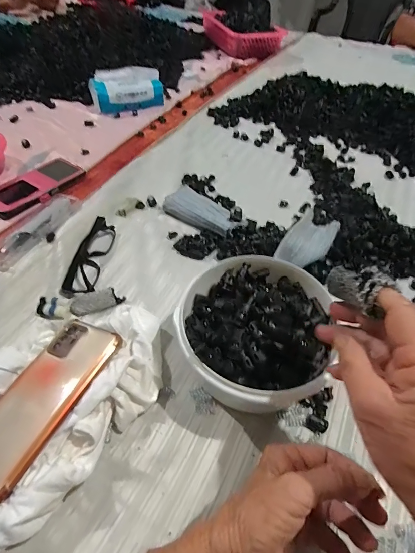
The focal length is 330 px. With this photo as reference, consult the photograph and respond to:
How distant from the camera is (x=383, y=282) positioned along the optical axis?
0.211m

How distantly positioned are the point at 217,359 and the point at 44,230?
0.328 m

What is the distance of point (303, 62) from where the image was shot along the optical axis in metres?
1.030

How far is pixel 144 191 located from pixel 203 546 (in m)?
0.482

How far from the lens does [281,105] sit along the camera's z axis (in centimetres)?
76.2

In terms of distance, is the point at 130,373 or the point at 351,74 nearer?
the point at 130,373

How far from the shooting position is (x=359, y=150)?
683mm

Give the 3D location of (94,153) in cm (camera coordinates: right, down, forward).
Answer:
(-23.0, -25.1, 66.9)

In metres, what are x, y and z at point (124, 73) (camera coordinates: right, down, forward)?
(-0.193, -0.471, 0.764)

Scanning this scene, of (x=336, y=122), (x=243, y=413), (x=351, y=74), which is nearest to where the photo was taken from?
(x=243, y=413)

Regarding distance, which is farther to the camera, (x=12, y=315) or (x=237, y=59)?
(x=237, y=59)

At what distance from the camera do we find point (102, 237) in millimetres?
477

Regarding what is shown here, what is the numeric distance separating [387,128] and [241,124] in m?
0.309

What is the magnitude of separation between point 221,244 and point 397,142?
18.67 inches

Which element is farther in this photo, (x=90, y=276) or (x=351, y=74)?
(x=351, y=74)

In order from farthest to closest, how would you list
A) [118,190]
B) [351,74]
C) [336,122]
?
[351,74] → [336,122] → [118,190]

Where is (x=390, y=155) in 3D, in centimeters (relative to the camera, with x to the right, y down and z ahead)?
(37.1, -24.6, 66.6)

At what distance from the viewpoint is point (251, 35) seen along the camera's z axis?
104.0 centimetres

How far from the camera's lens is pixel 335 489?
21.1 cm

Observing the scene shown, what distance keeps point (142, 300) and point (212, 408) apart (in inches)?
6.31

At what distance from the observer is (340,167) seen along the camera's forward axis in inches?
24.68

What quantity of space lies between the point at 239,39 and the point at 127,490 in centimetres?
120.9

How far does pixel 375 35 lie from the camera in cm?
184.4
